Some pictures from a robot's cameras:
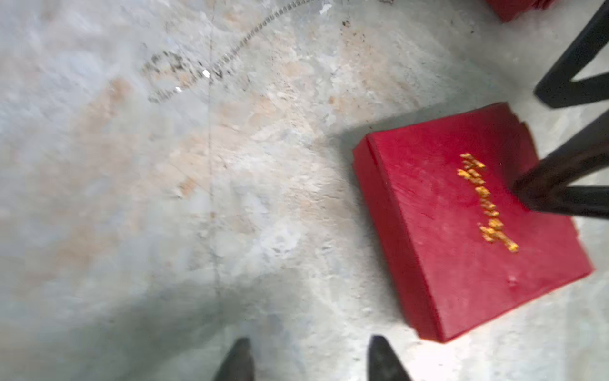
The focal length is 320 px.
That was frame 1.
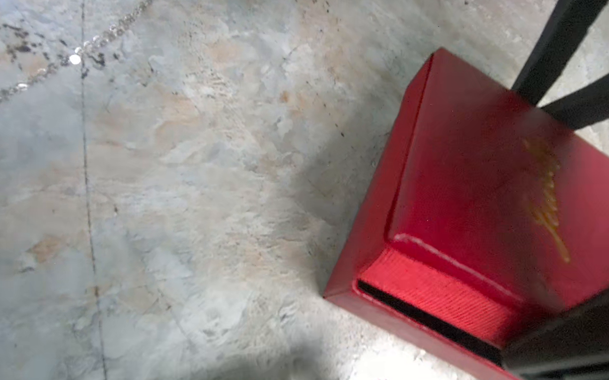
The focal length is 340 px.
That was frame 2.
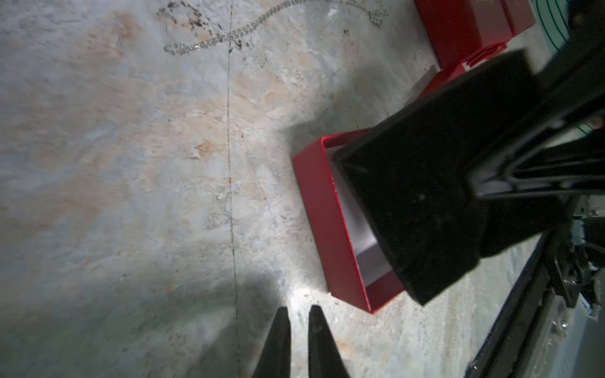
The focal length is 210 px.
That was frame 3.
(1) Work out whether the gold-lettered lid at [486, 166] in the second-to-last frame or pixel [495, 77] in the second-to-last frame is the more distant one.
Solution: Pixel [495, 77] in the second-to-last frame.
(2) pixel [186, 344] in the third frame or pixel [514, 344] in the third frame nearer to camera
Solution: Pixel [186, 344] in the third frame.
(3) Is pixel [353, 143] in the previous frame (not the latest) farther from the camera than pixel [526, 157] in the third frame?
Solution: Yes.
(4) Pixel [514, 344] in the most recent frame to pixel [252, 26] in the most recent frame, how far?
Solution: ~0.335 m.
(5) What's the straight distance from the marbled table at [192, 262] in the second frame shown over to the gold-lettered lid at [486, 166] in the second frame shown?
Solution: ~0.098 m.
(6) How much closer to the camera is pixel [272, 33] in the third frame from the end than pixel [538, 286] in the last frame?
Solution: 0.046 m.
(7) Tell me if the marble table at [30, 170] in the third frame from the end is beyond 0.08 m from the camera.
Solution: Yes.
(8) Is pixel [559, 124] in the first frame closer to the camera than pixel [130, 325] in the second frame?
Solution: No.
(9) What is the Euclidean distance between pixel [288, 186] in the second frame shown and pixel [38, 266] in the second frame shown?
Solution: ~0.078 m.
